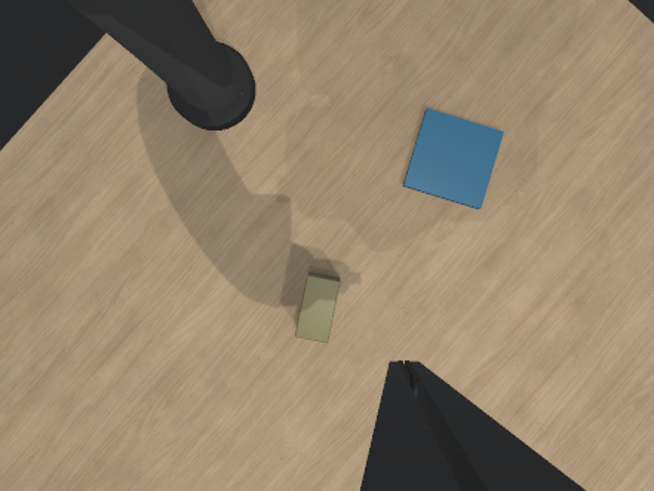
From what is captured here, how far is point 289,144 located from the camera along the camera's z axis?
0.44m

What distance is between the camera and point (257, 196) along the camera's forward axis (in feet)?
1.44

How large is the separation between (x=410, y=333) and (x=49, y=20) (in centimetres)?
138.8

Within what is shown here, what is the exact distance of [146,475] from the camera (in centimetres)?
44.8

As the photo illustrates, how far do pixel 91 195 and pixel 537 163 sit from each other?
1.611ft

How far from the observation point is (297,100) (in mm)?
437

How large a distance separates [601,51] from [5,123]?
1462 mm

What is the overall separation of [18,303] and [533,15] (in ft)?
2.12

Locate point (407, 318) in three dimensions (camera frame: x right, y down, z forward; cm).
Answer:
(8.9, 8.0, 43.8)

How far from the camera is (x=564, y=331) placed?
1.421 feet

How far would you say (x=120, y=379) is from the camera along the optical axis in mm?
447

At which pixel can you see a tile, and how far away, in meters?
(453, 159), 0.426 meters

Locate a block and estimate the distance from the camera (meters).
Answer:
[318,307], 0.397 meters

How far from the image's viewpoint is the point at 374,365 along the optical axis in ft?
1.44

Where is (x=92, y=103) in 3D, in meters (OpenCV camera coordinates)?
(-0.253, -0.155, 0.443)

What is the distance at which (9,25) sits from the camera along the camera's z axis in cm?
119.1
